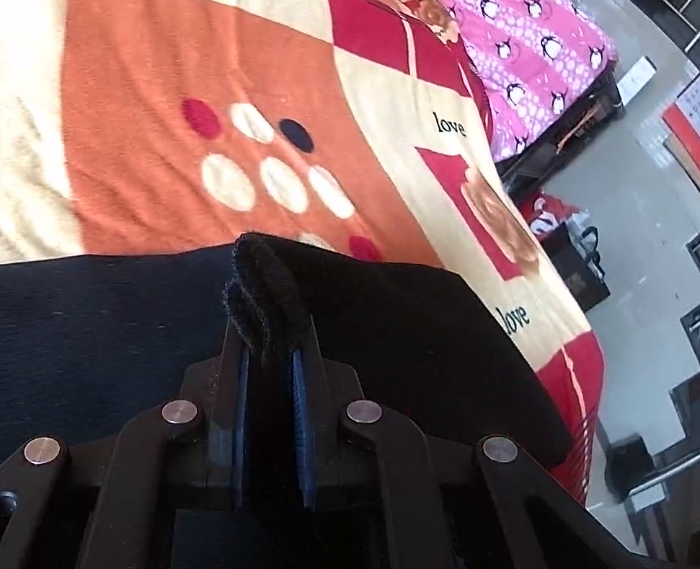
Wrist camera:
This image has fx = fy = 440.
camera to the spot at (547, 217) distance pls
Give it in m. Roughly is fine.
That's 1.75 m.
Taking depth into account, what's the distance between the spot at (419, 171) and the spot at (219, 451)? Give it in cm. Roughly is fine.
36 cm or so.
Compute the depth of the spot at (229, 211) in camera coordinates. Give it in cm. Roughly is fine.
21 cm or so.
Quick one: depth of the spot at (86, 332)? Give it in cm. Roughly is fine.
Depth: 11 cm.
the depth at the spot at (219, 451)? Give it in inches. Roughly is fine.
Approximately 3 in.
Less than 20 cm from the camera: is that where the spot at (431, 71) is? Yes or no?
no
